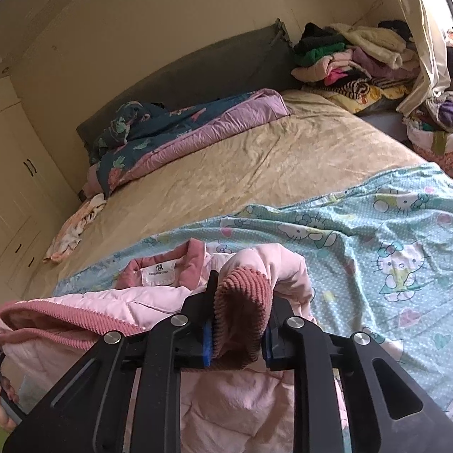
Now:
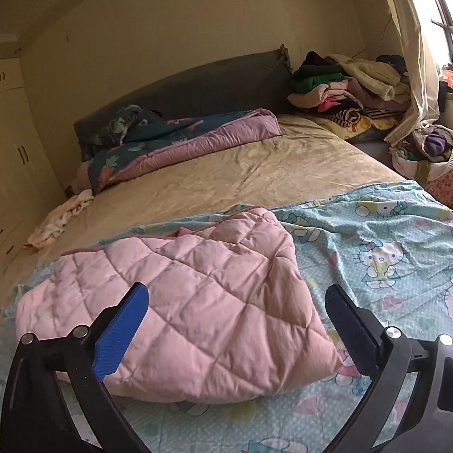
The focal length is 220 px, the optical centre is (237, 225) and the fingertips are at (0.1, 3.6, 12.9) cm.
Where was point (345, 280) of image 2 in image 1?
[362, 293]
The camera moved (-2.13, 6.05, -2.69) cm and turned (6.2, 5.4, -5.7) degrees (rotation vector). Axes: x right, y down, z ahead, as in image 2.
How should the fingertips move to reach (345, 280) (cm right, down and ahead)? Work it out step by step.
Match in image 1: (362, 293)
Lens distortion: too large to triangulate
Depth by eye ≈ 29.5 cm
Right of the camera ≈ 16.4 cm
Down from the camera ≈ 8.3 cm
Offset = (right, down, depth) - fingertips = (16.4, 8.3, 29.5) - (0.1, 3.6, 12.9) = (16.3, 4.7, 16.6) cm
Is that point where the fingertips would close? no
